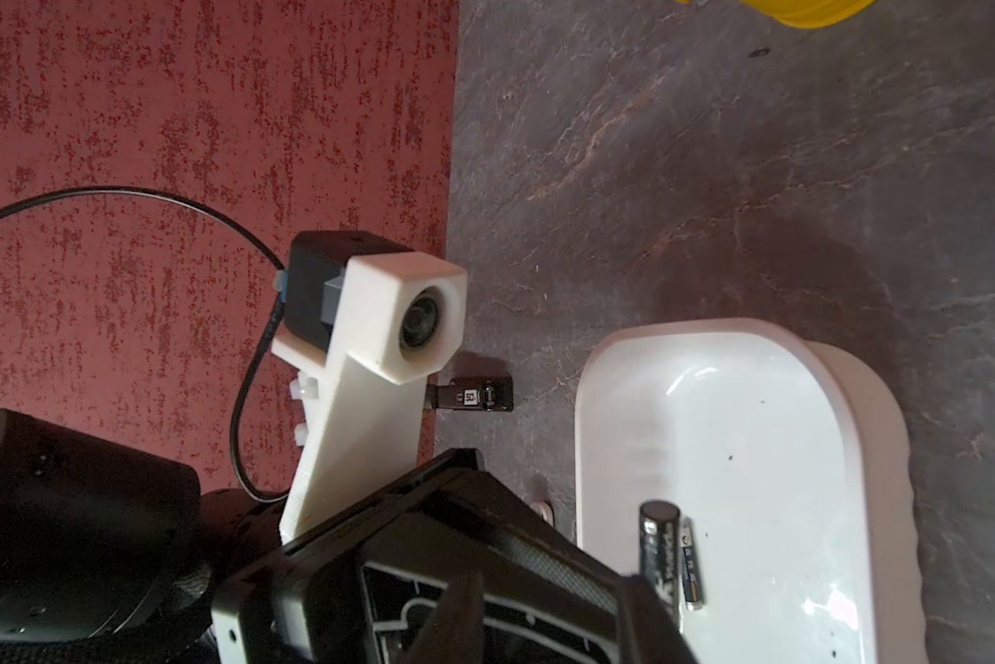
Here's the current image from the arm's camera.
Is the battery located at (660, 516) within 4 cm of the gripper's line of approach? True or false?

true

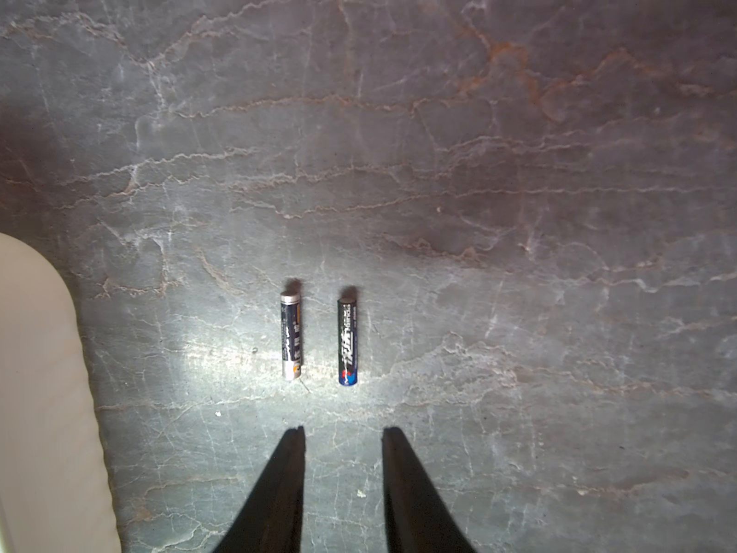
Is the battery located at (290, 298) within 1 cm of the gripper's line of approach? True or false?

false

